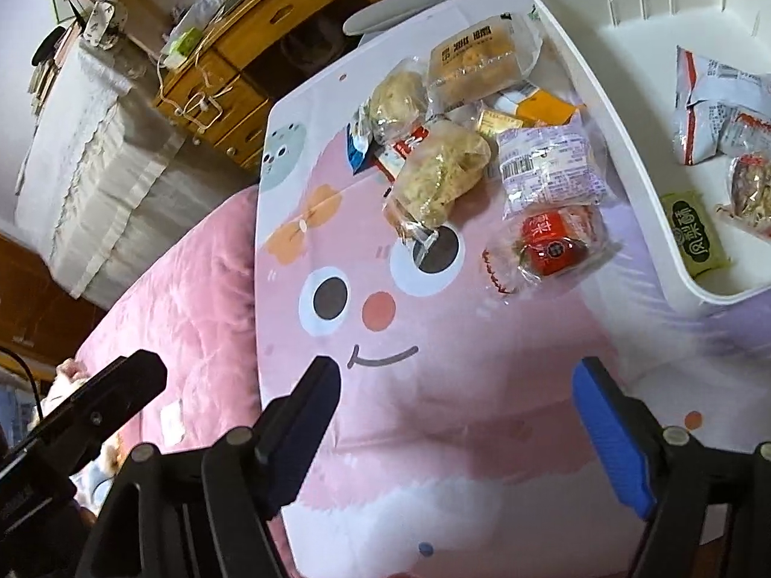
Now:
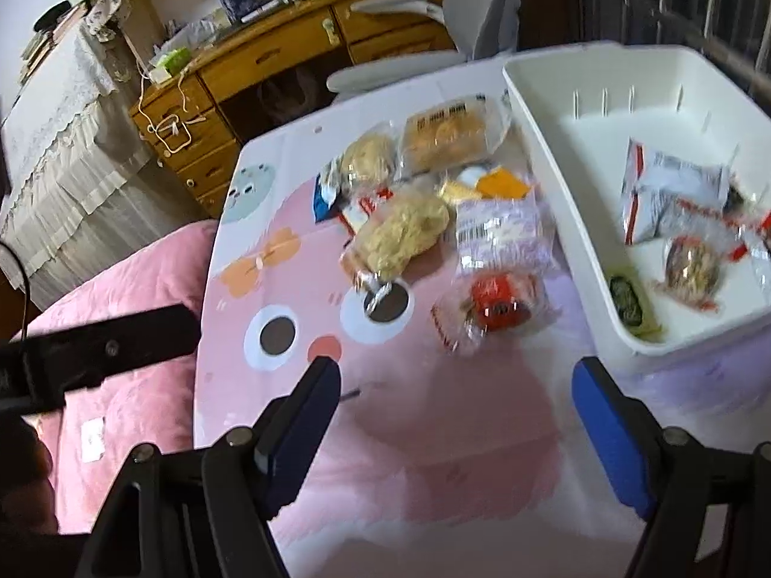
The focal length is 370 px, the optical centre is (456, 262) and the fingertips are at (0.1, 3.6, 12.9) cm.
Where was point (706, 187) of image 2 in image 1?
[767, 98]
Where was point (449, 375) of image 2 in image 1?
[506, 323]
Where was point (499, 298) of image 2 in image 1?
[552, 237]
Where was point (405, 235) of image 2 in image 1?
[445, 177]
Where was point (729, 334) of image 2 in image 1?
out of view
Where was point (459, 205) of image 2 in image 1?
[499, 137]
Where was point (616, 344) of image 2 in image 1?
[680, 286]
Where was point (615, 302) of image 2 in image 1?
[677, 237]
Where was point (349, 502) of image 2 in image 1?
[415, 462]
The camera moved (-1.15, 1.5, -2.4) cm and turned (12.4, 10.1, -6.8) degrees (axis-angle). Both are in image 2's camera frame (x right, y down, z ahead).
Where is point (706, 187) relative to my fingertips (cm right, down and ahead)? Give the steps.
Match in image 1: (767, 98)
Lens distortion: too large to triangulate
Estimated depth ≈ 24.6 cm
Right of the camera ≈ 20.4 cm
Down from the camera ≈ -6.1 cm
From the fingertips = (right, down, depth) - fingertips = (20.4, -6.1, 24.6) - (0.1, 3.6, 12.9) = (20.3, -9.7, 11.7) cm
Between the fingers? no
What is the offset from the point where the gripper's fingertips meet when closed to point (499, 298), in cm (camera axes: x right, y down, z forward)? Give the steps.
Match in image 1: (552, 237)
Lens distortion: small
Corrected for the turn = (552, 237) rotated by (-12.4, -10.1, 6.8) degrees = (483, 325)
Parallax in y = 325 - 298 = 27 px
Pixels from centre = 325 - 262 = 63 px
Depth = (focal length · move down - pixels from centre · move ahead) / parallax = (370 · 1.5 - 63 · (-2.4)) / 27 = (555 - (-151.2)) / 27 = 706.2 / 27 = 26.2 cm
Right of the camera = (x - centre x) · depth / focal length = (499 - 456) · 26.2 / 370 = 3.0 cm
Down from the camera = (y - centre y) · depth / focal length = (298 - 262) · 26.2 / 370 = 2.5 cm
From the fingertips = (right, down, depth) - fingertips = (3.0, 2.5, 26.2) - (0.1, 3.6, 12.9) = (2.9, -1.1, 13.3) cm
Between the fingers? no
